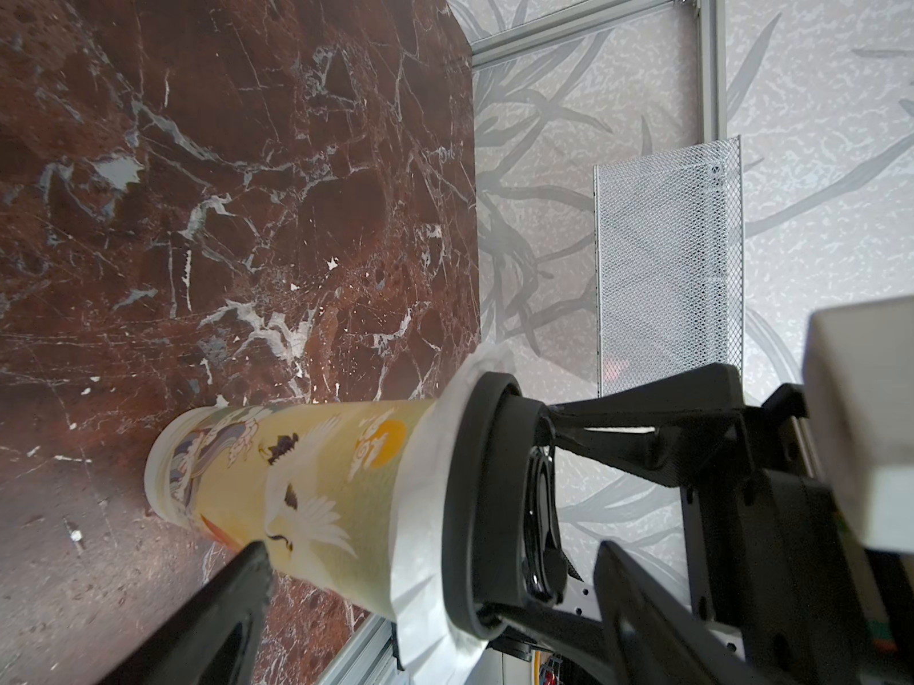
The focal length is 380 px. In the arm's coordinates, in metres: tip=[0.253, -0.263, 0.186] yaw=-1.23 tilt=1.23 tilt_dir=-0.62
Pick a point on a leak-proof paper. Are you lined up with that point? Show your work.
Leak-proof paper: at (421, 535)
Spot straight below the gripper: (61, 485)
Gap right in the picture ~ 0.010 m
Gap up in the picture ~ 0.001 m
Picture right, in the arm's axes = (cos(yaw), sin(yaw)) = (cos(-1.23), sin(-1.23)) = (0.334, -0.942)
Picture up, in the arm's axes = (-sin(yaw), cos(yaw)) = (0.942, 0.334)
Move = gap right * picture right + gap up * picture up = 0.010 * (0.334, -0.942) + 0.001 * (0.942, 0.334) = (0.004, -0.009) m
New position = tip + move = (0.253, -0.263) + (0.004, -0.009) = (0.257, -0.272) m
Distance to move = sqrt(0.004**2 + (-0.009)**2) = 0.010 m
Lined up (within 0.02 m)? 0.010 < 0.02, so yes
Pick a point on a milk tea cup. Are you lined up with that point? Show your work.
Milk tea cup: at (301, 475)
Spot straight below the gripper: (61, 485)
Gap right in the picture ~ 0.024 m
Gap up in the picture ~ 0.008 m
Picture right, in the arm's axes = (cos(yaw), sin(yaw)) = (cos(-1.23), sin(-1.23)) = (0.334, -0.942)
Picture up, in the arm's axes = (-sin(yaw), cos(yaw)) = (0.942, 0.334)
Move = gap right * picture right + gap up * picture up = 0.024 * (0.334, -0.942) + 0.008 * (0.942, 0.334) = (0.016, -0.020) m
New position = tip + move = (0.253, -0.263) + (0.016, -0.020) = (0.269, -0.283) m
Distance to move = sqrt(0.016**2 + (-0.020)**2) = 0.026 m
Lined up (within 0.02 m)? 0.026 >= 0.02, so no
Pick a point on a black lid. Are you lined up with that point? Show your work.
Black lid: at (478, 475)
Spot straight below the gripper: (61, 485)
Gap right in the picture ~ 0.021 m
Gap up in the picture ~ 0.015 m
Picture right, in the arm's axes = (cos(yaw), sin(yaw)) = (cos(-1.23), sin(-1.23)) = (0.334, -0.942)
Picture up, in the arm's axes = (-sin(yaw), cos(yaw)) = (0.942, 0.334)
Move = gap right * picture right + gap up * picture up = 0.021 * (0.334, -0.942) + 0.015 * (0.942, 0.334) = (0.021, -0.015) m
New position = tip + move = (0.253, -0.263) + (0.021, -0.015) = (0.274, -0.278) m
Distance to move = sqrt(0.021**2 + (-0.015)**2) = 0.026 m
Lined up (within 0.02 m)? 0.026 >= 0.02, so no
